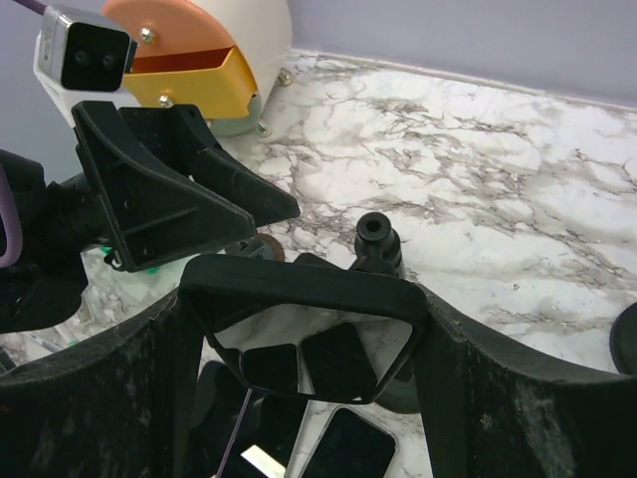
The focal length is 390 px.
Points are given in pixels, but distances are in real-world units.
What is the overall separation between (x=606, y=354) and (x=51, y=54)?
1.665ft

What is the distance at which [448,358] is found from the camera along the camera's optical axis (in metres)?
0.10

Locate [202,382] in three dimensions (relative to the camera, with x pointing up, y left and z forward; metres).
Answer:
(-0.168, 0.142, 0.462)

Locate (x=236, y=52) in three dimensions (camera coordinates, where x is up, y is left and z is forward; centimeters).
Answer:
(24.6, 11.1, 50.4)

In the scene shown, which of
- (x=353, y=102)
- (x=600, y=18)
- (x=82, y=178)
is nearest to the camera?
(x=82, y=178)

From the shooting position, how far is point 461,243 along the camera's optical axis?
0.47 m

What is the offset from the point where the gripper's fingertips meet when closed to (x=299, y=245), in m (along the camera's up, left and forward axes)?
(0.015, 0.025, 0.381)

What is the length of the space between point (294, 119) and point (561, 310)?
19.01 inches

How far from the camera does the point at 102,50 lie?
24.1cm

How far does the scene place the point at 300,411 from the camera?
41.4 cm

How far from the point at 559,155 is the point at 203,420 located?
0.54 m

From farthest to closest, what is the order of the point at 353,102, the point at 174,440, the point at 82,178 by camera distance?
the point at 353,102
the point at 82,178
the point at 174,440

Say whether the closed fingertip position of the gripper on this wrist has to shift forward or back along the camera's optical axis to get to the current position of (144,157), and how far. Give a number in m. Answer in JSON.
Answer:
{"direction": "forward", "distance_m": 0.069}

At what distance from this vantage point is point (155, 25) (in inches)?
19.49

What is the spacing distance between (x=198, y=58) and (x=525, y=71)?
0.46 metres

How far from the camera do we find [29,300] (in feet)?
0.86

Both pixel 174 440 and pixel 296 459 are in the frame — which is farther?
pixel 296 459

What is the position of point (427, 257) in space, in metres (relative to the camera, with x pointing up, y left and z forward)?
(-0.019, -0.128, 0.470)

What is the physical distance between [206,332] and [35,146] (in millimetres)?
667

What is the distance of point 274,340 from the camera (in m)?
0.14

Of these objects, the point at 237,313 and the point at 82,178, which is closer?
the point at 237,313

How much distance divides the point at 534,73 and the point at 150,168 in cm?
55.4

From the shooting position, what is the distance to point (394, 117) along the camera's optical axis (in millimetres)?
600

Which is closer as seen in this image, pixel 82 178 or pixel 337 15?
pixel 82 178

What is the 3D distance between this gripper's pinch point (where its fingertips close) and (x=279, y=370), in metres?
0.03

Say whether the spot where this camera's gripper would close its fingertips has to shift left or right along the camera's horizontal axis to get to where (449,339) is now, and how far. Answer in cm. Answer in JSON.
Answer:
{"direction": "right", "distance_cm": 3.6}

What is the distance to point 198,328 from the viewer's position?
0.13 meters
